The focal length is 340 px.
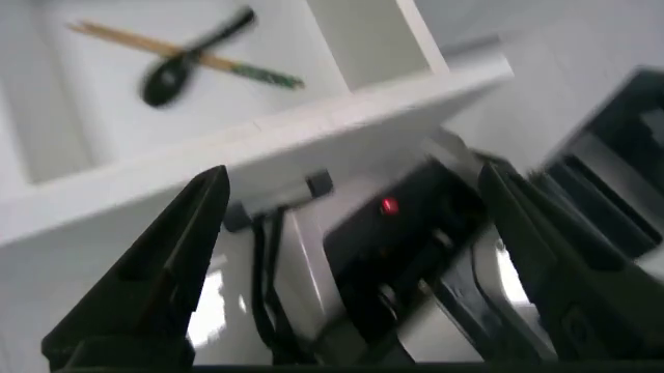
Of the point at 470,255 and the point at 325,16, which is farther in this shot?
the point at 325,16

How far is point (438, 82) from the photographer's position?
243mm

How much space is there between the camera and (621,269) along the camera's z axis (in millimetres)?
80

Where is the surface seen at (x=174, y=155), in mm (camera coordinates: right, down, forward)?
(-86, -19, 180)

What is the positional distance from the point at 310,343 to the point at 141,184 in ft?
1.19

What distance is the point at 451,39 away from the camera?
2.367 ft

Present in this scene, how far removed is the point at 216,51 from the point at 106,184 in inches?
10.72

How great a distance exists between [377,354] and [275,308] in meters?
0.23

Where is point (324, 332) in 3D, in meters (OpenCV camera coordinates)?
(-0.014, 0.189, 0.451)

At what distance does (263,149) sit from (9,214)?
0.12 m

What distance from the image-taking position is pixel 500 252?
324 millimetres

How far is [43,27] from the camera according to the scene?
33.5 cm

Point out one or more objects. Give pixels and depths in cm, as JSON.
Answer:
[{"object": "spoon", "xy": [166, 84], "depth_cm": 34.5}]

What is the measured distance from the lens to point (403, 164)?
21.49 inches

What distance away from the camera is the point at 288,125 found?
20.1 cm

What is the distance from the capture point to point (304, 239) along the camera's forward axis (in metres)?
0.46

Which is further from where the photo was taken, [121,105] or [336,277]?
[336,277]

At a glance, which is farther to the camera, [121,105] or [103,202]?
[121,105]
